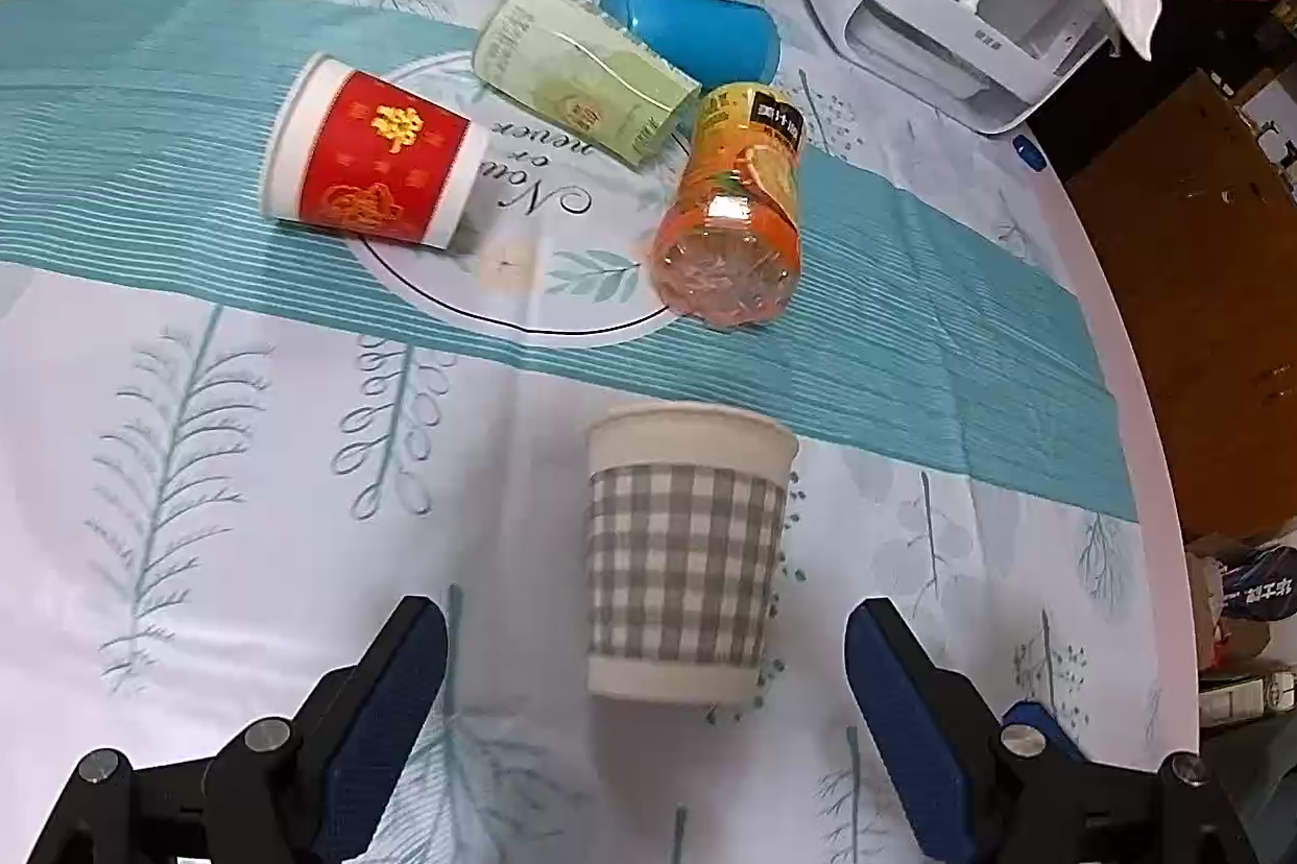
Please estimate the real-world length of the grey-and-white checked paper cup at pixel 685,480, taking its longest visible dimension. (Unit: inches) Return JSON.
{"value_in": 3.4}
